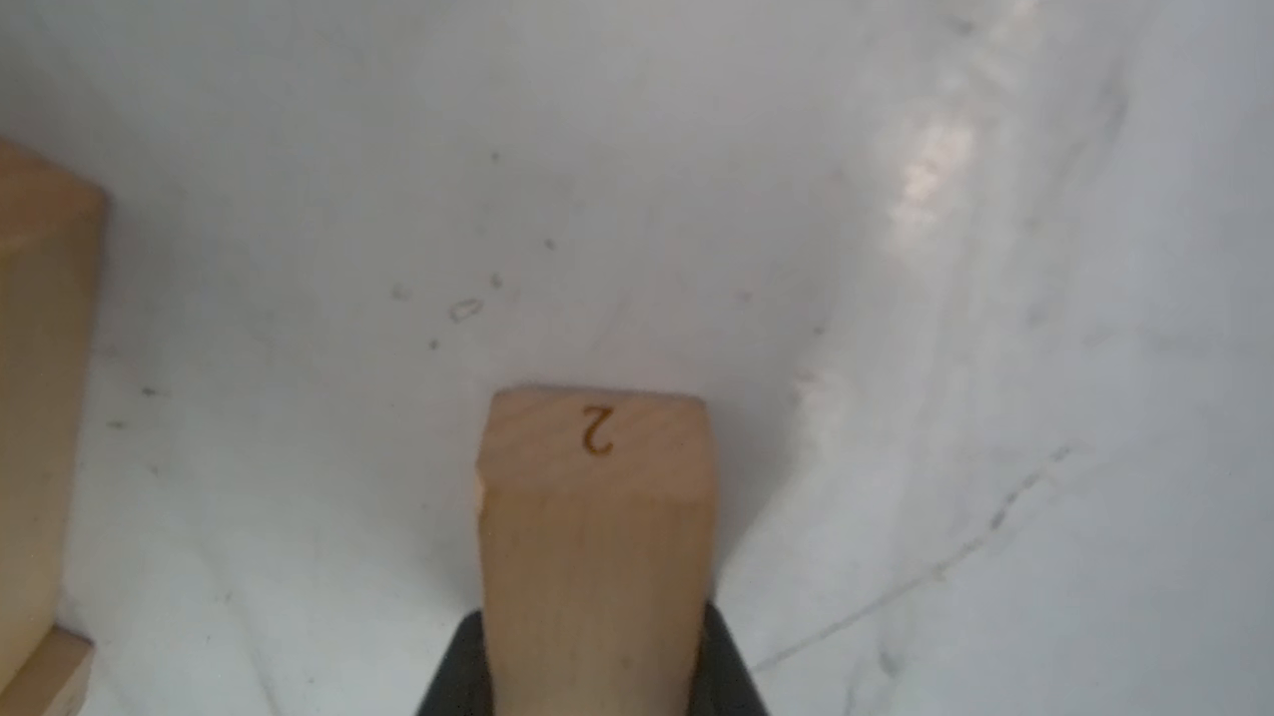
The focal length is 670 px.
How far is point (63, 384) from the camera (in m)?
0.081
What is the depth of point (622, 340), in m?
0.075
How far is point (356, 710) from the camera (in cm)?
11.7
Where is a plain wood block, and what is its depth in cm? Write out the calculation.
Location: (593, 464)
Opposite edges: (484, 624), (701, 624)
Size in pixels = 701 - 484 = 217 px
Actual size ≈ 2.3 cm
Distance from the camera = focal length * actual size / size in pixels = 670 * 2.3 / 217 = 7.1 cm
